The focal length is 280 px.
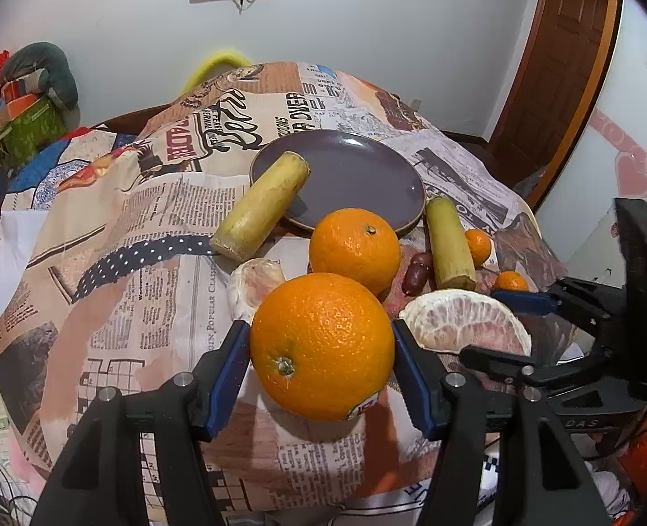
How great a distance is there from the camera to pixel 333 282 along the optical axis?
0.105 metres

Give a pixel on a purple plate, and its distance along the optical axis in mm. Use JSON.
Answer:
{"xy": [356, 176], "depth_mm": 317}

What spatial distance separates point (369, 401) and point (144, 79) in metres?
1.650

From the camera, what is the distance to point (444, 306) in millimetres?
165

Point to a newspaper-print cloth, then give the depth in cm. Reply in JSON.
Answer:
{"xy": [154, 217], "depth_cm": 21.9}

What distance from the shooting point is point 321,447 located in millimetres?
133

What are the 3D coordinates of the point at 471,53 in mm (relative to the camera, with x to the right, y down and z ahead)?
(1058, -1475, 1322)

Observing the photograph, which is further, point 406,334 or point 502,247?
point 502,247

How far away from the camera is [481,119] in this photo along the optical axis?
72.92 inches

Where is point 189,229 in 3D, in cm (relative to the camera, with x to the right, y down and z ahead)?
(-11.4, -2.8, 21.6)

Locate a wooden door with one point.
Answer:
(554,69)

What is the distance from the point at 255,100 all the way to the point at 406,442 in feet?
1.894

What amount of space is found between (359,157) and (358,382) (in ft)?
0.993

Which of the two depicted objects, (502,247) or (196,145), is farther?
(196,145)

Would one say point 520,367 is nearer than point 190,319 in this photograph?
Yes

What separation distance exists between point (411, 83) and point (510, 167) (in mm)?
1079

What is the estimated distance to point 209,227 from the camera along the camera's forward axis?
0.223 metres

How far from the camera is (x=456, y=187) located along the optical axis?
13.43 inches

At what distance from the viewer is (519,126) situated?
1578 mm

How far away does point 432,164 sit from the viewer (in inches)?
14.71
